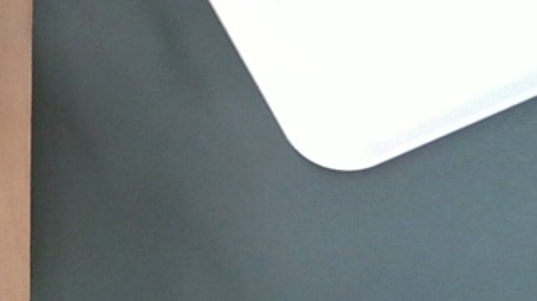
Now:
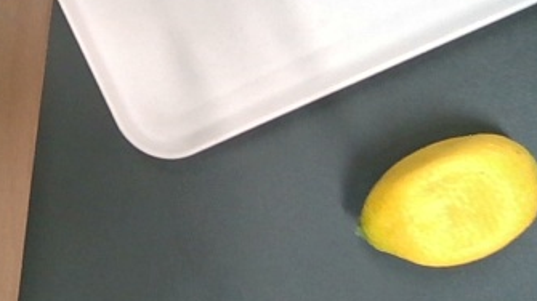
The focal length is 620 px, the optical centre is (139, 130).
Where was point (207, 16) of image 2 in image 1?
[385, 13]
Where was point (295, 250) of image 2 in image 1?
[489, 256]
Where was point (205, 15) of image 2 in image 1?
[383, 12]
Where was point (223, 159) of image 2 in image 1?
[404, 165]
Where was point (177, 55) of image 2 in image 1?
[349, 57]
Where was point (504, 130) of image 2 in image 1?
out of view
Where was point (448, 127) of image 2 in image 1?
out of view
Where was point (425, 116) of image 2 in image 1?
out of view
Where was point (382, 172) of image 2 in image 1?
out of view
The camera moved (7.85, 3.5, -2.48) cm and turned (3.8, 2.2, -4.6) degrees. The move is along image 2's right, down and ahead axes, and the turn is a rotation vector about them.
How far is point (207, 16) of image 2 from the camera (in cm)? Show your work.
In image 1: (385, 13)
Lens distortion: small
With the camera's turn undone = (385, 13) rotated by (-3.8, -2.2, 4.6) degrees = (362, 75)
Disparity in x = 362 - 207 = 155 px
Pixels from centre = 362 - 139 = 223 px
Depth = (focal length * move right - pixels from centre * move ahead) / disparity = (620 * 7.85 - 223 * (-2.48)) / 155 = (4867 - (-553.04)) / 155 = 5420.04 / 155 = 35.0 cm
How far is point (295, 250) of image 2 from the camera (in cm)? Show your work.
In image 1: (489, 256)
Lens distortion: small
With the camera's turn undone = (489, 256) rotated by (-3.8, -2.2, 4.6) degrees = (451, 323)
Disparity in x = 451 - 295 = 156 px
Pixels from centre = 451 - 139 = 312 px
Depth = (focal length * move right - pixels from centre * move ahead) / disparity = (620 * 7.85 - 312 * (-2.48)) / 156 = (4867 - (-773.76)) / 156 = 5640.76 / 156 = 36.2 cm
